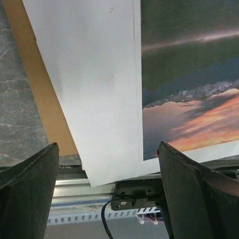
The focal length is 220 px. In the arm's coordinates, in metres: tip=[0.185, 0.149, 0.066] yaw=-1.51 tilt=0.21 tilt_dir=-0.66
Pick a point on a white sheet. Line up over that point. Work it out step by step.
White sheet: pixel (96, 89)
Where the gripper would land: (100, 98)
Offset right in the image ≈ -0.002 m
Offset up in the image ≈ 0.009 m
Image right, in the arm's axes = (cos(yaw), sin(yaw)) = (cos(-1.51), sin(-1.51)) = (0.061, -0.998)
Image up, in the arm's axes = (-sin(yaw), cos(yaw)) = (0.998, 0.061)
Move = offset right × image right + offset up × image up = -0.002 × (0.061, -0.998) + 0.009 × (0.998, 0.061) = (0.009, 0.003) m
Target = tip + move = (0.185, 0.149) + (0.009, 0.003) = (0.194, 0.152) m
Distance to move = √(0.009² + 0.003²) = 0.009 m
Lined up to begin with (within 0.02 m)? 0.009 < 0.02, so yes
